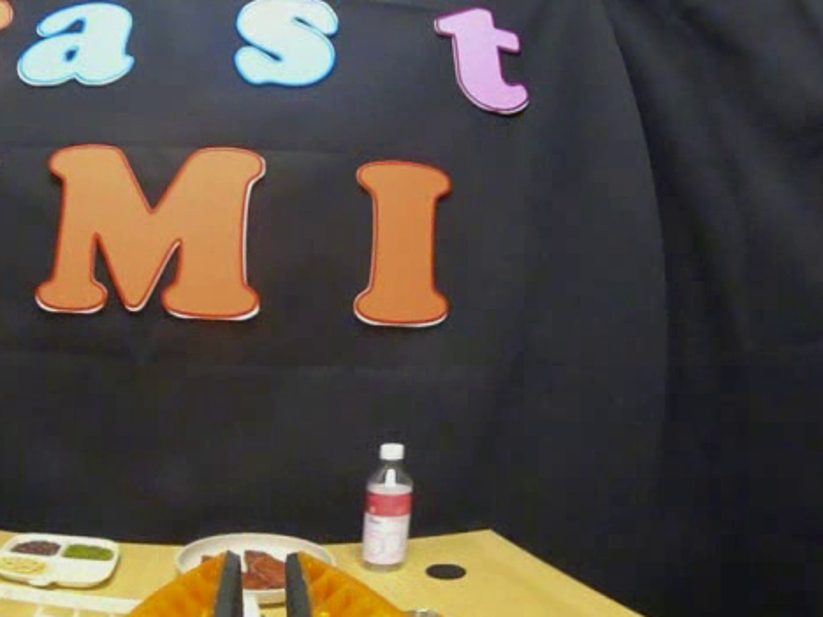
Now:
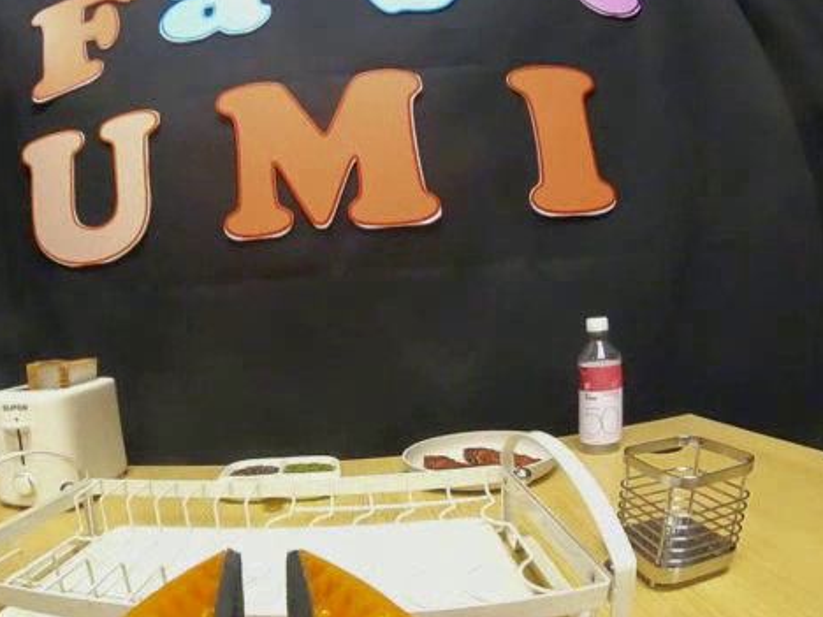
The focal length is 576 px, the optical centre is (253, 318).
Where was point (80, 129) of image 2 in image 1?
out of view
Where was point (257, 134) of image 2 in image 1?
[85, 201]
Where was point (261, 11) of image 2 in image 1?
[122, 63]
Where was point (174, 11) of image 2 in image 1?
[38, 49]
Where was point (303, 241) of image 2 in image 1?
[113, 321]
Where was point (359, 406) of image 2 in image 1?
[146, 496]
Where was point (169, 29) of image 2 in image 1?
[27, 68]
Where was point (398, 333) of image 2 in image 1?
[190, 424]
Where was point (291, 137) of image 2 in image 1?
[118, 210]
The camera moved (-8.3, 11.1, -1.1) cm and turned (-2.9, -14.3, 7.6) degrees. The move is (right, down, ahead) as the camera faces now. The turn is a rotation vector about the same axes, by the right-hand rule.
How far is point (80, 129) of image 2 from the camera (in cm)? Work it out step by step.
Match in image 1: out of view, so can't triangulate
Depth by eye ≈ 99.4 cm
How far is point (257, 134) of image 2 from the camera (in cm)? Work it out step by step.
Match in image 1: (85, 201)
Lens distortion: too large to triangulate
Depth by eye ≈ 92.8 cm
